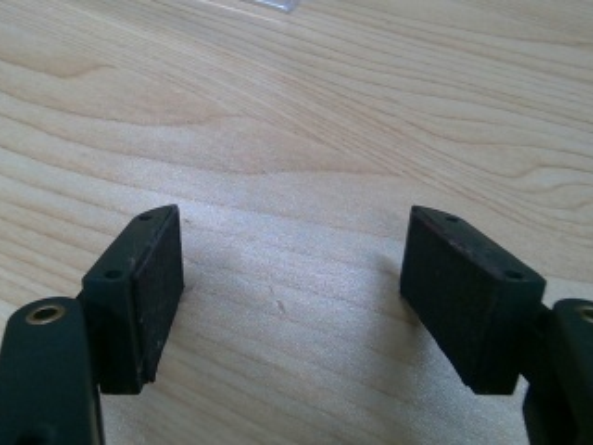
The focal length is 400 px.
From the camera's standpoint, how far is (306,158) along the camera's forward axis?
0.130 metres

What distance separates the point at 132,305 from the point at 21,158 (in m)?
0.091

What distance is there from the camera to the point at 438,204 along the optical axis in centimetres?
12.6

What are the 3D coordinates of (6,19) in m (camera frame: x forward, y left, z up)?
(0.151, 0.117, 0.082)

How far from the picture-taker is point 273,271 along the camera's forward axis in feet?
0.364

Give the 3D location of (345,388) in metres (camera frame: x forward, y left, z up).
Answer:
(0.098, -0.012, -0.040)

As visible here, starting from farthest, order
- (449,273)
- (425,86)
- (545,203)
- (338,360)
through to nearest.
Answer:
(425,86) > (545,203) > (338,360) > (449,273)

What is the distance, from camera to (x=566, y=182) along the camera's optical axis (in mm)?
135

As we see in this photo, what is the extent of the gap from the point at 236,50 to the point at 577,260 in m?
0.131

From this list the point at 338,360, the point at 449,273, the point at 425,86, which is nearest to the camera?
the point at 449,273

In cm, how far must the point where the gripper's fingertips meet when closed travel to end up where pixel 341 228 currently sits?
1.7

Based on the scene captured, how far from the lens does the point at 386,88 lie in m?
0.148

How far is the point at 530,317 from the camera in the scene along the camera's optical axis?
6.9 centimetres

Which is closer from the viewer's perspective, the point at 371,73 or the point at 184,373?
the point at 184,373

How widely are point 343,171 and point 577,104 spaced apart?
0.091 meters

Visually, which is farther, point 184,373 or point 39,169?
point 39,169

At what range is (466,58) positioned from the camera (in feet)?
0.521

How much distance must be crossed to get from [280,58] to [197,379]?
0.380ft

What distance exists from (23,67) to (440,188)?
15.3 cm

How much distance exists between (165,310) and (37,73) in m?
0.116

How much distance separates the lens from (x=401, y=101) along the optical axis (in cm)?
14.6

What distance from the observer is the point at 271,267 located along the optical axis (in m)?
0.112

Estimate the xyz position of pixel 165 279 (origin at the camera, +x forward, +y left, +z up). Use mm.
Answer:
(80, 27, -11)

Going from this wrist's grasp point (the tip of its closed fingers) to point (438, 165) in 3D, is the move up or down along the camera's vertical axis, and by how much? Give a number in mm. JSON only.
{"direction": "up", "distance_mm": 25}

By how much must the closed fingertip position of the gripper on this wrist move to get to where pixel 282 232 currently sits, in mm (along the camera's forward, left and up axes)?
(4, 3, 3)

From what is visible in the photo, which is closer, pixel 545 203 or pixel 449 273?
pixel 449 273

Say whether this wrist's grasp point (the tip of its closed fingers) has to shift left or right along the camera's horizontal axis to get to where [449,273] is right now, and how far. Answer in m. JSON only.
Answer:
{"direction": "right", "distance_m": 0.030}
